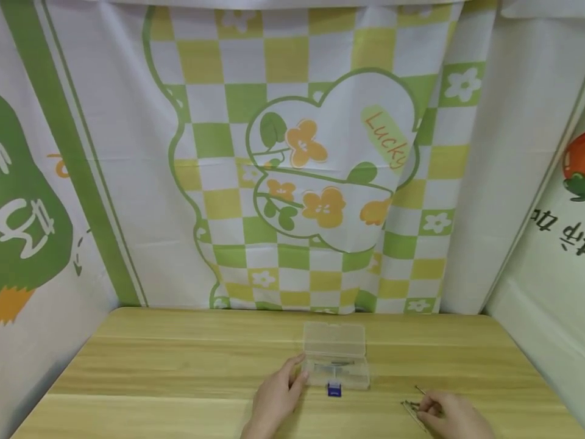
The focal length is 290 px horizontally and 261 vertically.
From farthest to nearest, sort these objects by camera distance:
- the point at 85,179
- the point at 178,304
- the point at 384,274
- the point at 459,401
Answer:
the point at 178,304 → the point at 384,274 → the point at 85,179 → the point at 459,401

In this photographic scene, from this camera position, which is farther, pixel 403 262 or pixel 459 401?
pixel 403 262

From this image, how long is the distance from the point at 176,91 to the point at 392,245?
1.816 feet

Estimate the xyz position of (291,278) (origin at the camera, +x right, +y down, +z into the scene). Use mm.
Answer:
(-2, 153, 684)

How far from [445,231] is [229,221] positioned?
460 millimetres

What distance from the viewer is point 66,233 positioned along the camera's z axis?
0.667 m

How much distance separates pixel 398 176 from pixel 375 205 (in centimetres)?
7.2

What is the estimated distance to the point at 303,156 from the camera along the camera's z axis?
53.4 centimetres

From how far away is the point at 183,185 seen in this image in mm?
587

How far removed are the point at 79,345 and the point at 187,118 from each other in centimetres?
60.9

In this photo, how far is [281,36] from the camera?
0.457 m

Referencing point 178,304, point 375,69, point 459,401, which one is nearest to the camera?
point 375,69

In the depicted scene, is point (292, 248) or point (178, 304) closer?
point (292, 248)

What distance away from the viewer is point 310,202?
1.883 ft

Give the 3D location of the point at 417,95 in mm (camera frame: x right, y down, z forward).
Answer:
(197, -215, 458)

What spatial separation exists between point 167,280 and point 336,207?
485 mm

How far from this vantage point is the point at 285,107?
50.8cm

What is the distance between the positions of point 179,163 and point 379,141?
36.9 cm

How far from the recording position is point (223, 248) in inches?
26.31

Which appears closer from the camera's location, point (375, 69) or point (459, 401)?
point (375, 69)

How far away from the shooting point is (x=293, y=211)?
23.57 inches

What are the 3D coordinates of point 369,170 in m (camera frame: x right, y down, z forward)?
(0.136, -0.095, 0.519)

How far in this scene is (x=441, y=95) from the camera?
0.486m
